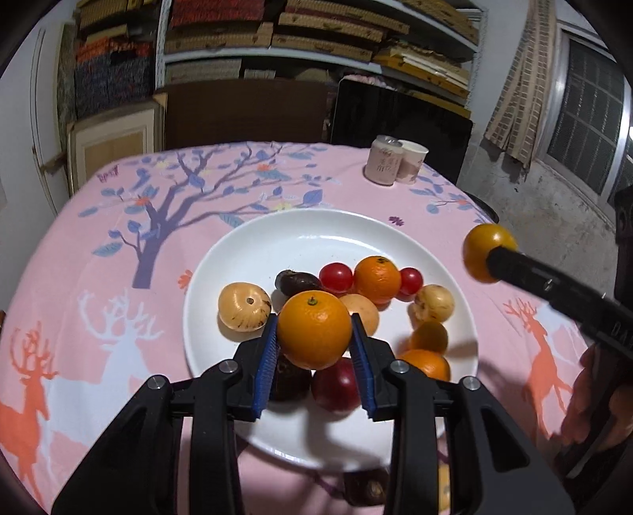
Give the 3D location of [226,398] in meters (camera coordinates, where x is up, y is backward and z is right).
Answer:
(-0.043, -0.064, -0.027)

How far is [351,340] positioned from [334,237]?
184 mm

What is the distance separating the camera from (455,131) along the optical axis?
4.040 feet

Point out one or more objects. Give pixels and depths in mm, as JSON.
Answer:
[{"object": "pink tablecloth", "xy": [118, 246], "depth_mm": 234}, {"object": "white plate", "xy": [300, 229], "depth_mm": 269}]

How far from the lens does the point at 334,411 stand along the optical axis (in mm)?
131

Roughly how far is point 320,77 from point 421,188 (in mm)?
1028

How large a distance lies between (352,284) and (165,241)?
219 mm

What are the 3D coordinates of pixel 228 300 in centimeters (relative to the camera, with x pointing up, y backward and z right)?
(-2.8, -16.7, -6.0)

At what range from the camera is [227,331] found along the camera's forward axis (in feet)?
0.592

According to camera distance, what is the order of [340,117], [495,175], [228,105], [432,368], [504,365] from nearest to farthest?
[432,368]
[504,365]
[228,105]
[340,117]
[495,175]

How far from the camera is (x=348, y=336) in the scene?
10.3 centimetres

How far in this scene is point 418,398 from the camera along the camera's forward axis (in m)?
0.060

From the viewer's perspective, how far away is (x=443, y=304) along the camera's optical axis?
19.0 cm

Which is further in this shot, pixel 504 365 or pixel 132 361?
pixel 504 365

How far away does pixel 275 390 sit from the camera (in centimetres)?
13.7

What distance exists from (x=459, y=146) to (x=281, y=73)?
1235 mm

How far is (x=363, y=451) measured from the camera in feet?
0.388

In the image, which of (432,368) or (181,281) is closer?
(432,368)
